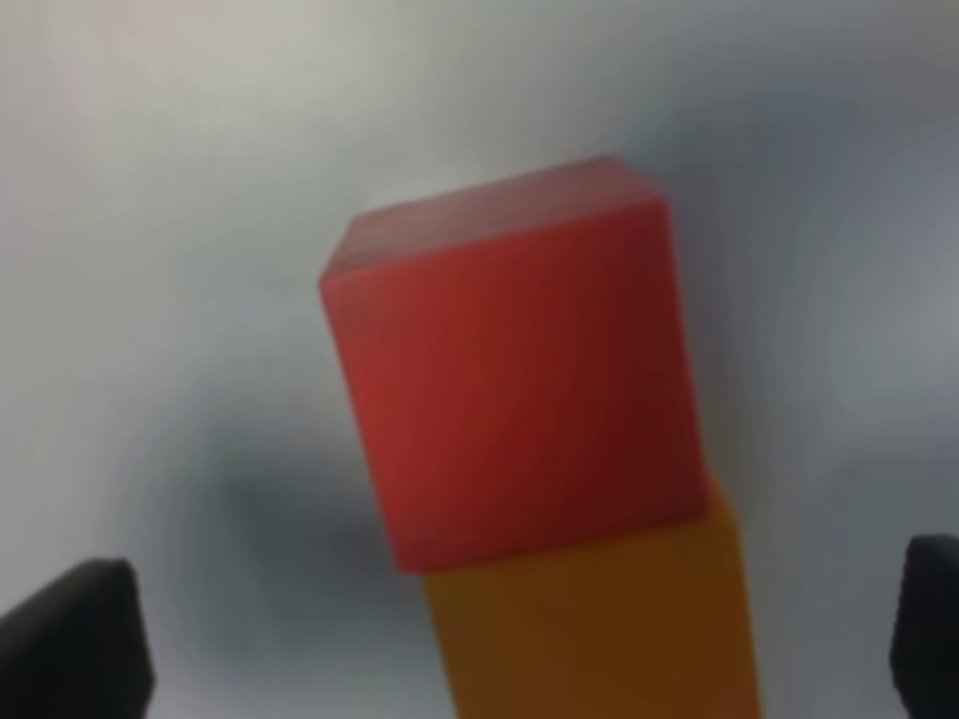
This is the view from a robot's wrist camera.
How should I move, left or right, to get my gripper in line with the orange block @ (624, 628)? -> right
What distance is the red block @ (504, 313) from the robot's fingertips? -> 1.6 inches
